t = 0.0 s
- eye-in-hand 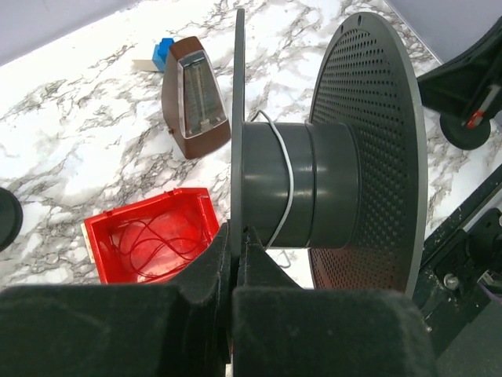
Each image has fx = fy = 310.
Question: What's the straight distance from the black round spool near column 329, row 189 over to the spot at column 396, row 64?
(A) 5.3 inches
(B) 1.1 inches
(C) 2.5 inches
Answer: C

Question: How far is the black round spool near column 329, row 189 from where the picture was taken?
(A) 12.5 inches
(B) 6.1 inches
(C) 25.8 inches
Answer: B

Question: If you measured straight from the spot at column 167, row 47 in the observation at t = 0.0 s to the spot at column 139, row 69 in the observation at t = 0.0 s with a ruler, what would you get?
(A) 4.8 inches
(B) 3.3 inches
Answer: B

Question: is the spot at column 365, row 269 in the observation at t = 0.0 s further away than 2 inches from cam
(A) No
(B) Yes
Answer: B

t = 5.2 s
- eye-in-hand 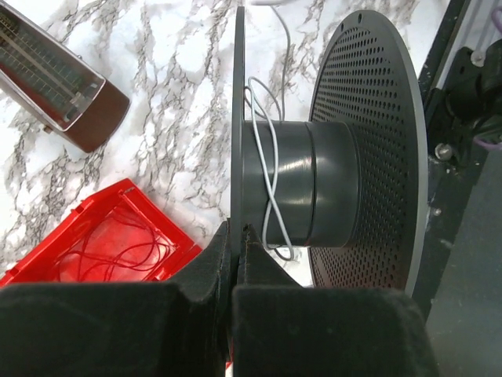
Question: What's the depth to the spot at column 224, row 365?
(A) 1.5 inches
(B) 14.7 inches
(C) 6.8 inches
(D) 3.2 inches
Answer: D

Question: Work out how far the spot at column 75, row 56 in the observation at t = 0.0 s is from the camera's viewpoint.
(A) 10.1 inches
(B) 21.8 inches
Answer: B

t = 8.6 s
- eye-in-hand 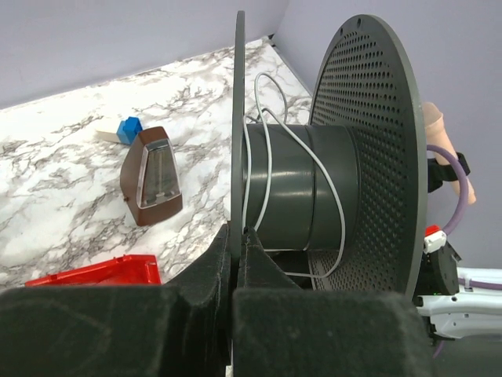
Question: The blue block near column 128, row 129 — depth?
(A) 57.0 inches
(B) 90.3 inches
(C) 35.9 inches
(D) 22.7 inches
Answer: D

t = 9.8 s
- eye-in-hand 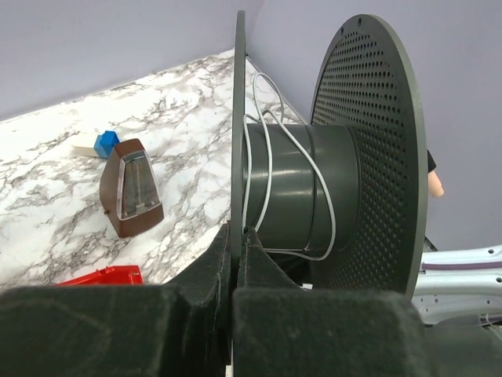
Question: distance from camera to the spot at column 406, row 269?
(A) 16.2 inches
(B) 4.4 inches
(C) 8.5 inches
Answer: B

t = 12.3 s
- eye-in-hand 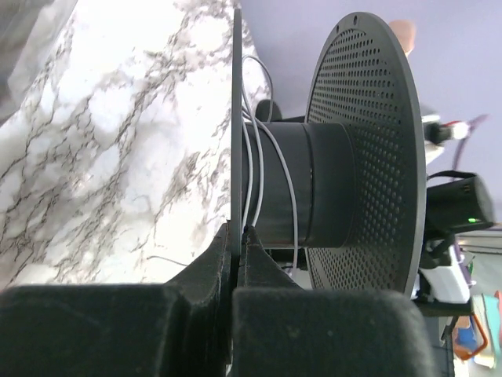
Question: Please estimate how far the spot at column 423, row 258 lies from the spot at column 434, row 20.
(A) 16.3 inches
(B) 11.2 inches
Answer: A

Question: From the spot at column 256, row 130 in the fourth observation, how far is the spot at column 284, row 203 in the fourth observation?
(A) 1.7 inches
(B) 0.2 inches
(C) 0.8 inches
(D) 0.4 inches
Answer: A

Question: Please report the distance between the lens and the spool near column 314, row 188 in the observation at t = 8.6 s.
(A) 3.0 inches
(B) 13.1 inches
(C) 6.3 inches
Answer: C

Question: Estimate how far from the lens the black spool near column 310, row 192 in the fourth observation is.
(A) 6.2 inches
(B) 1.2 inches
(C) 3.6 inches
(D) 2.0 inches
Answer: A

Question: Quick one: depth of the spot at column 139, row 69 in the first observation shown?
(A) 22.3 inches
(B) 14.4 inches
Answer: A

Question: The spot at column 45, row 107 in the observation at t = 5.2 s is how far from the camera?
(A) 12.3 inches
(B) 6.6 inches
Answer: A

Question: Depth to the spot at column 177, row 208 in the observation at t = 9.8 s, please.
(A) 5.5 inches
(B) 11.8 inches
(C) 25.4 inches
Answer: C

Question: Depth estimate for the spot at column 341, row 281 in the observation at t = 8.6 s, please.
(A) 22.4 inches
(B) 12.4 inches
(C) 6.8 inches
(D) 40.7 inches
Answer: C

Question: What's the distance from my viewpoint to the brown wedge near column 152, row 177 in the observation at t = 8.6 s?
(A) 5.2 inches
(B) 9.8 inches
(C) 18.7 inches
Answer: C

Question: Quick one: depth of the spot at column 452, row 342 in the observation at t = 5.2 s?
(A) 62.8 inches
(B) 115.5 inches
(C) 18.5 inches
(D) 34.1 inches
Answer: C

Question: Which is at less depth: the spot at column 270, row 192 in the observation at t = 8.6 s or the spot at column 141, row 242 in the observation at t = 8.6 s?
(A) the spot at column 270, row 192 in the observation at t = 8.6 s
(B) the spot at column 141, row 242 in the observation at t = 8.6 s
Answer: A

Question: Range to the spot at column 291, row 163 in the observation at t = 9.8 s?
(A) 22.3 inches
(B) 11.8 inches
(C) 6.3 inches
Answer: C

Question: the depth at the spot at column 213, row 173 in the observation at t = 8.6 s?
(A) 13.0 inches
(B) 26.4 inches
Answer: B

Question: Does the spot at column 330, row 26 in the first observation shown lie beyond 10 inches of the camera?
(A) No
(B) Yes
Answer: B

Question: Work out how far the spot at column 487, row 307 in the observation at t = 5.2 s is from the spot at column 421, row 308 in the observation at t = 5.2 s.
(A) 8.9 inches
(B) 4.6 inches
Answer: B

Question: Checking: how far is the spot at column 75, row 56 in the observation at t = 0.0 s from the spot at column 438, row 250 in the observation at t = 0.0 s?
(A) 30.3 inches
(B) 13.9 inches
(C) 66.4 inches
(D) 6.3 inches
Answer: A

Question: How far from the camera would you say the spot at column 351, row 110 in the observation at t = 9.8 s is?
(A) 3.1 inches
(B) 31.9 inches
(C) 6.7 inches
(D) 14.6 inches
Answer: C

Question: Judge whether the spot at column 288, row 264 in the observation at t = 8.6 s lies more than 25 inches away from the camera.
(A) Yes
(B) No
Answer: B

